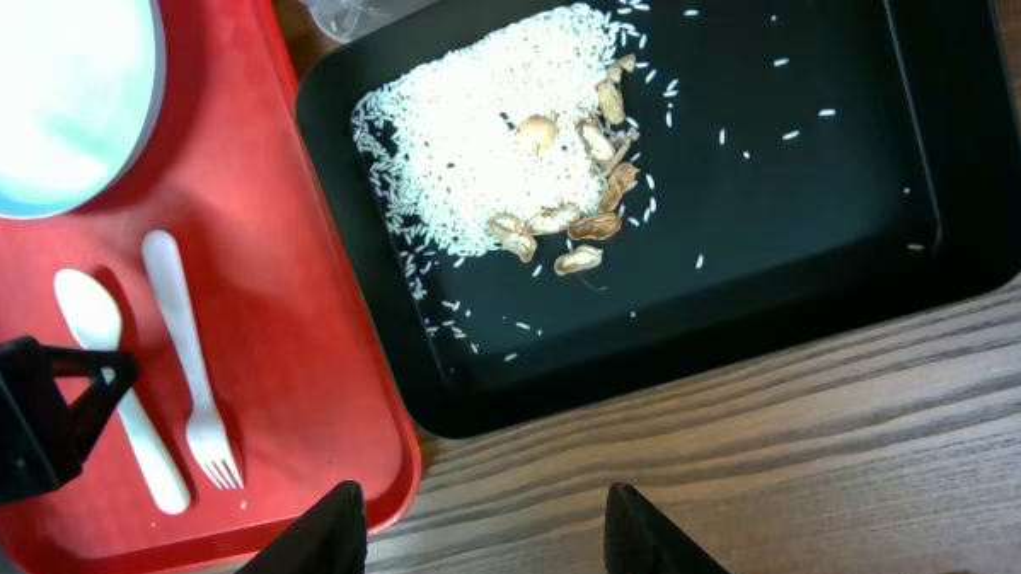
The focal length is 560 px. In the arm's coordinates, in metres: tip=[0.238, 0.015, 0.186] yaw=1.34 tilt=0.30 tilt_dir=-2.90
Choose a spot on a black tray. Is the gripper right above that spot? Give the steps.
Black tray: pixel (900, 172)
Spot straight below the gripper: (538, 313)
Offset right in the picture ≈ 0.162 m
Offset up in the picture ≈ 0.070 m
Picture right, in the arm's axes = (cos(yaw), sin(yaw)) = (cos(1.34), sin(1.34)) = (0.229, 0.973)
Picture up, in the arm's axes = (-sin(yaw), cos(yaw)) = (-0.973, 0.229)
Move = offset right * picture right + offset up * picture up = 0.162 * (0.229, 0.973) + 0.070 * (-0.973, 0.229) = (-0.031, 0.174) m
Goal = tip + move = (0.238, 0.015) + (-0.031, 0.174) = (0.207, 0.189) m
Length of the move = sqrt((-0.031)^2 + 0.174^2) = 0.177 m
Lined up (within 0.02 m)? 0.177 >= 0.02, so no
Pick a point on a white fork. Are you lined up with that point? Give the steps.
White fork: pixel (207, 436)
Spot straight below the gripper: (538, 313)
Offset right in the picture ≈ -0.193 m
Offset up in the picture ≈ -0.081 m
Picture right, in the arm's axes = (cos(yaw), sin(yaw)) = (cos(1.34), sin(1.34)) = (0.229, 0.973)
Picture up, in the arm's axes = (-sin(yaw), cos(yaw)) = (-0.973, 0.229)
Move = offset right * picture right + offset up * picture up = -0.193 * (0.229, 0.973) + (-0.081) * (-0.973, 0.229) = (0.035, -0.206) m
Goal = tip + move = (0.238, 0.015) + (0.035, -0.206) = (0.273, -0.191) m
Length of the move = sqrt(0.035^2 + (-0.206)^2) = 0.209 m
Lined up (within 0.02 m)? 0.209 >= 0.02, so no
